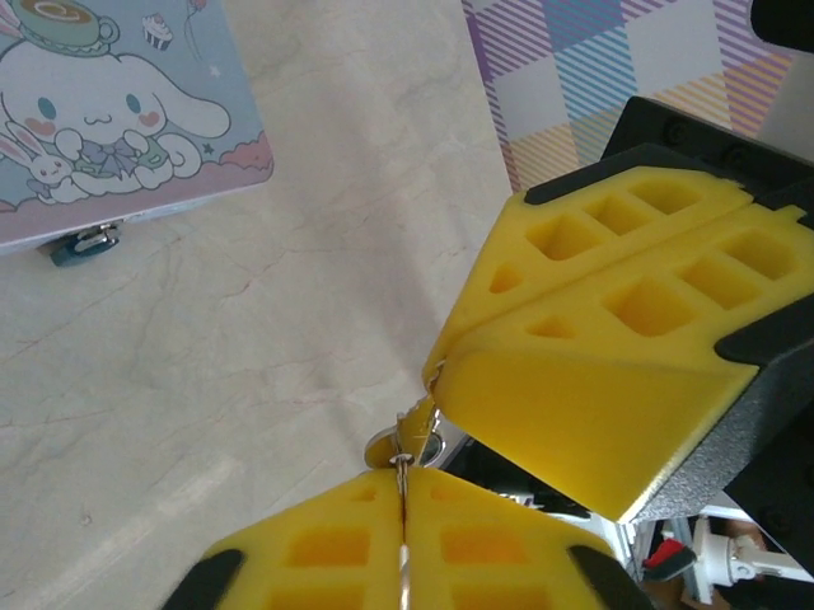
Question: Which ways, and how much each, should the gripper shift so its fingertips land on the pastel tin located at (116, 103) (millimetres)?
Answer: left by 122, up by 58, forward by 161

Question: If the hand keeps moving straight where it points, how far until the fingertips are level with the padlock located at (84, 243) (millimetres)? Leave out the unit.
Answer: 154

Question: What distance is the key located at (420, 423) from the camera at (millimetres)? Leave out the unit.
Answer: 87

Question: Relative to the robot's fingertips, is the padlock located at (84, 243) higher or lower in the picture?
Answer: higher

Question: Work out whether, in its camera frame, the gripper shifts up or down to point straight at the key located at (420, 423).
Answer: up

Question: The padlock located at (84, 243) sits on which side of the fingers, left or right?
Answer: left

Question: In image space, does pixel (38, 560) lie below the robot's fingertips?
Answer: yes

